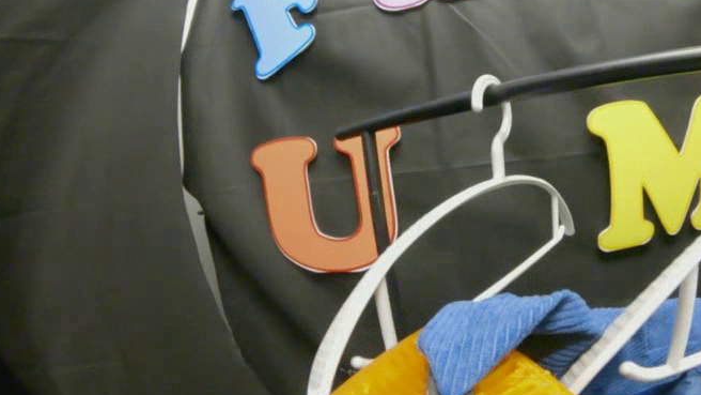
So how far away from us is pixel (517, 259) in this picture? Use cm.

47.5

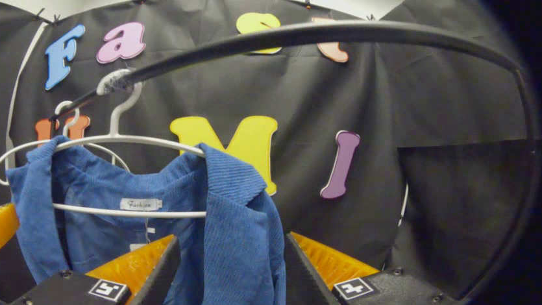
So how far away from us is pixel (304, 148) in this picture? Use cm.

72.8

